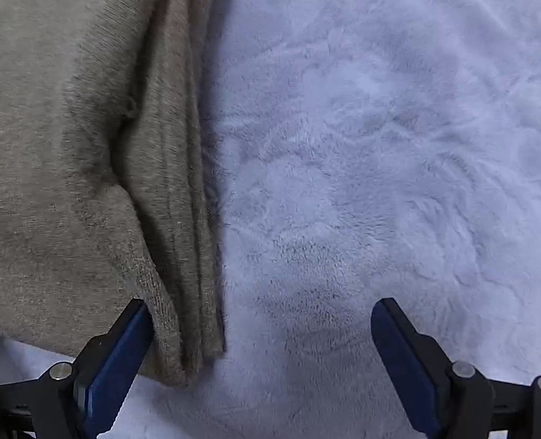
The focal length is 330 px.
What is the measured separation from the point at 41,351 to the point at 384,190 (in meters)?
0.196

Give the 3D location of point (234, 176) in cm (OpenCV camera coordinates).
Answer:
(-1.5, -1.9, 14.0)

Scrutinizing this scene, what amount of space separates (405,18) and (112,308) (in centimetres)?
19.2

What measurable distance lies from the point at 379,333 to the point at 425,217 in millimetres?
56

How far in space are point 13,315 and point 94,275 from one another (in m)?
0.067

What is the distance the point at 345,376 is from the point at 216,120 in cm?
13.0

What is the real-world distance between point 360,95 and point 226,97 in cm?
5.9

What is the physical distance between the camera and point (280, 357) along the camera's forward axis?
0.454 ft

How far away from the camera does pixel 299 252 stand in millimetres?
138

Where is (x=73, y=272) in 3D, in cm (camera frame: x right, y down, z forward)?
(-9.1, 2.5, 13.1)

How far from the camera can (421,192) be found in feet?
0.431

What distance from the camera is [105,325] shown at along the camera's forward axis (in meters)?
0.129

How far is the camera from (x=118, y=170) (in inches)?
4.87

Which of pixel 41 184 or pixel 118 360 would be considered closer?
pixel 118 360

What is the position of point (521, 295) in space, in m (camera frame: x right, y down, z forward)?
(0.124, 0.038, 0.125)

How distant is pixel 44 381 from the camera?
6.1 centimetres

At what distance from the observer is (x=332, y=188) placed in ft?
0.443

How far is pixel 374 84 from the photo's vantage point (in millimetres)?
132

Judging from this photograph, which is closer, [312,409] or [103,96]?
[103,96]

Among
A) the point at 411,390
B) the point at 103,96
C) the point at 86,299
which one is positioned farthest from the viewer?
the point at 86,299

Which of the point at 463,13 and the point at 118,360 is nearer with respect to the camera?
the point at 118,360

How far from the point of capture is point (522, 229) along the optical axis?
0.122m

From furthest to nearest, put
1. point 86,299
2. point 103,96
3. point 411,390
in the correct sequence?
1. point 86,299
2. point 103,96
3. point 411,390
